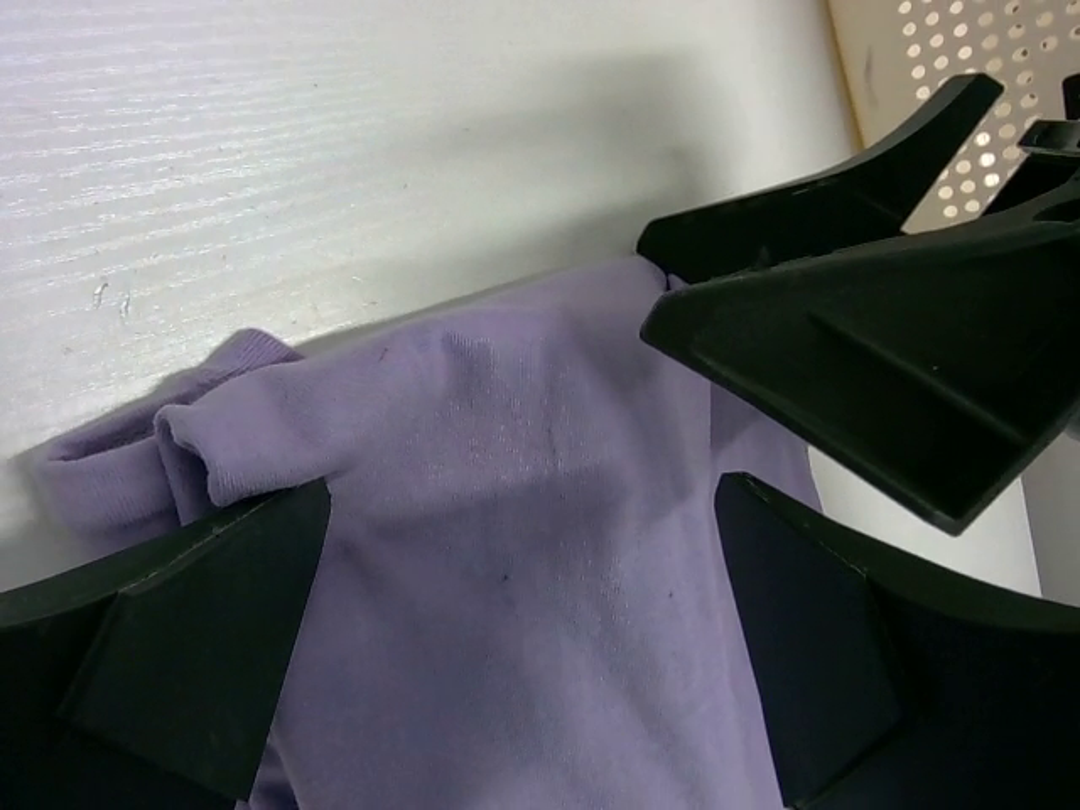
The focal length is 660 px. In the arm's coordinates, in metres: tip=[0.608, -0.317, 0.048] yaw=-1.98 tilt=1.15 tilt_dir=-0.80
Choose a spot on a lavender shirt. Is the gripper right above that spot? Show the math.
Lavender shirt: at (518, 640)
Going straight down, the gripper lands at: (478, 487)
Gap right in the picture ≈ 0.012 m
Gap up in the picture ≈ -0.037 m
Picture right, in the arm's axes = (cos(yaw), sin(yaw)) = (cos(-1.98), sin(-1.98)) = (-0.398, -0.917)
Picture up, in the arm's axes = (-sin(yaw), cos(yaw)) = (0.917, -0.398)
Move = gap right × picture right + gap up × picture up = 0.012 × (-0.398, -0.917) + (-0.037) × (0.917, -0.398) = (-0.039, 0.004) m
Goal = tip + move = (0.608, -0.317) + (-0.039, 0.004) = (0.569, -0.313) m
Length of the move = √((-0.039)² + 0.004²) = 0.039 m
Lined up (within 0.02 m)? 0.039 ≥ 0.02, so no
